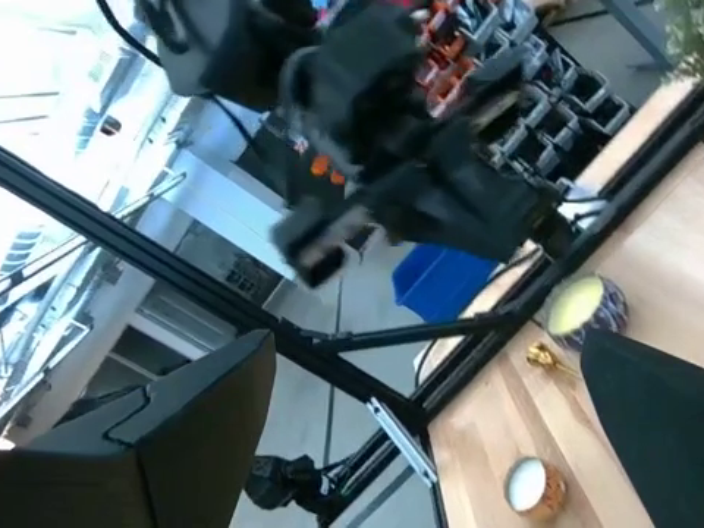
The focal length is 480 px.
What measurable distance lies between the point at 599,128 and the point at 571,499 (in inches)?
79.13

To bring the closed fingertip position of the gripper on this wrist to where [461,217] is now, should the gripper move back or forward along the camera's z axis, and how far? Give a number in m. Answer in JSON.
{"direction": "forward", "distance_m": 0.145}

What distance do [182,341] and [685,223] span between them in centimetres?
535.7

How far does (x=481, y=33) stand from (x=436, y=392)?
175.1 centimetres

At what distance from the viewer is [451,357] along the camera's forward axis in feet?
2.514

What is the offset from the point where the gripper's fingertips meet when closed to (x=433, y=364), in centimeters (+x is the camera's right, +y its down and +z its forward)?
(12.8, 15.9, 72.7)

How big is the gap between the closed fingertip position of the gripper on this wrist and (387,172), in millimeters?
172

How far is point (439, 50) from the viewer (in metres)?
2.030

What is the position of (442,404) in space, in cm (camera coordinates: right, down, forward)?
(14.5, 22.5, 75.2)

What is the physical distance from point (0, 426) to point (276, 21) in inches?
231.86

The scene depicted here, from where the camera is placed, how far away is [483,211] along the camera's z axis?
25.2cm

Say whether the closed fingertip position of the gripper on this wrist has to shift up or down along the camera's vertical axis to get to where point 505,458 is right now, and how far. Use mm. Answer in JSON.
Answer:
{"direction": "down", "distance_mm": 221}

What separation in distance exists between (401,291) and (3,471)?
8.156ft

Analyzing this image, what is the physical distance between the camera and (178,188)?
514.3 centimetres

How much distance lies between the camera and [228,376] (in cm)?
8.3

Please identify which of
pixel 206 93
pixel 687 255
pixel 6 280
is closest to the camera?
pixel 206 93

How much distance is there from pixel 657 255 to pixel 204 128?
5.116 m

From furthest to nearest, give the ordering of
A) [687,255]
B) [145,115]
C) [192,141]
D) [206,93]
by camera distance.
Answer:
[192,141] > [145,115] > [687,255] > [206,93]

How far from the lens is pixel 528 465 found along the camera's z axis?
1.614 feet

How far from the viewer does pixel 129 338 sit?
511.2 cm

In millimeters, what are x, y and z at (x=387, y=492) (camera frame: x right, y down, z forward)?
(171, 1080, 2225)

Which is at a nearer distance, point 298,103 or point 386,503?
point 298,103

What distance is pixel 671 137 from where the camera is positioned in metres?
0.609

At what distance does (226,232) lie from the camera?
5223 millimetres

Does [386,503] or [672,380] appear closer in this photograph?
[672,380]

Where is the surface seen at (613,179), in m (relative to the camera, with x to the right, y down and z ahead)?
(0.384, -0.124, 0.670)
